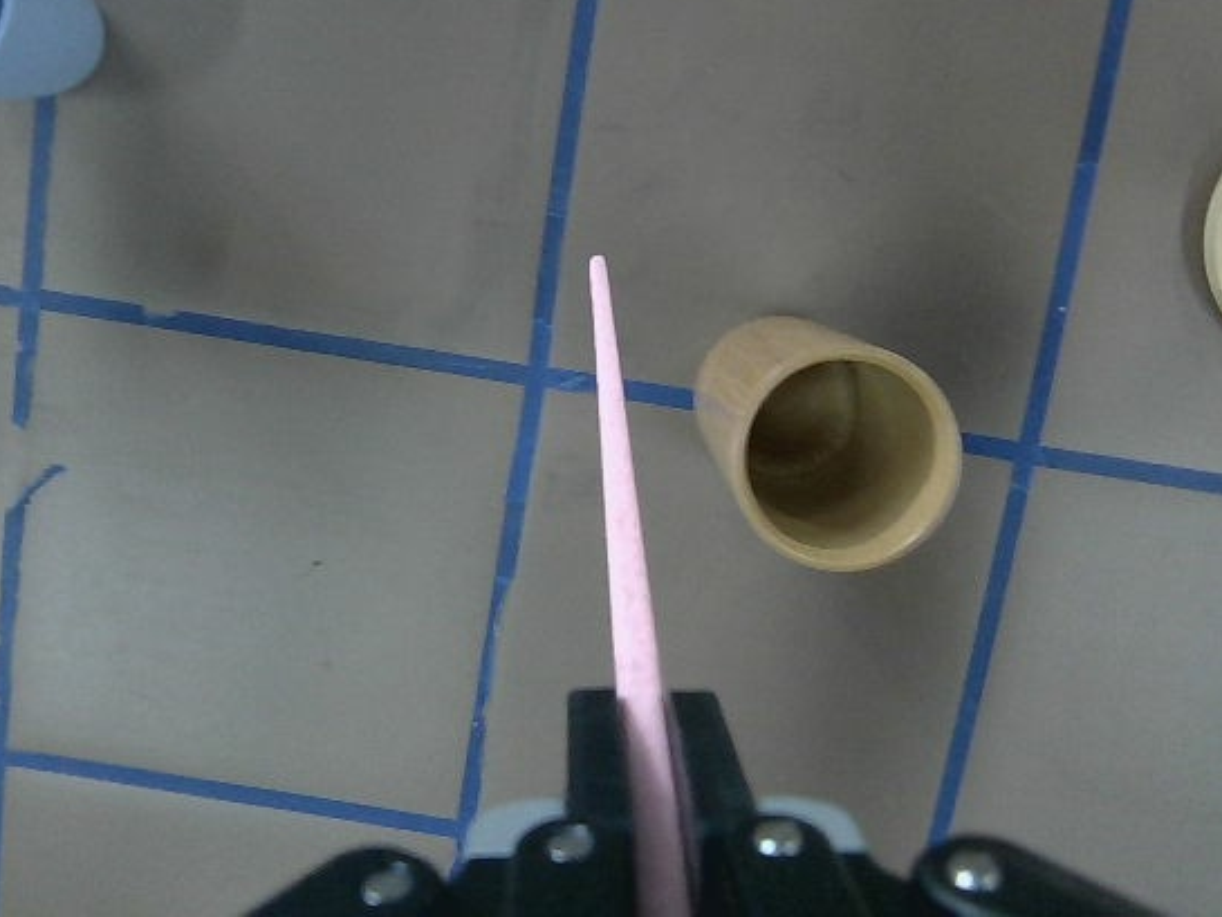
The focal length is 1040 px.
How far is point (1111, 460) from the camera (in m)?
0.495
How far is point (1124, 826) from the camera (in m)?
0.523
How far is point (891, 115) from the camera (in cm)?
47.5
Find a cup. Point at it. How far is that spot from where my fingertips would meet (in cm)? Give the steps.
Where the fingertips would meet: pixel (641, 754), depth ≈ 16.0 cm
Cup: pixel (832, 440), depth ≈ 48.3 cm
Forward = object depth − fingertip depth = 48.3 − 16.0 = 32.3 cm
Right of the fingertips ≈ 11.2 cm
Down from the fingertips ≈ -2.9 cm
Straight-line distance = √(forward² + right² + down²) = √(32.3² + 11.2² + (-2.9)²) = 34.3 cm
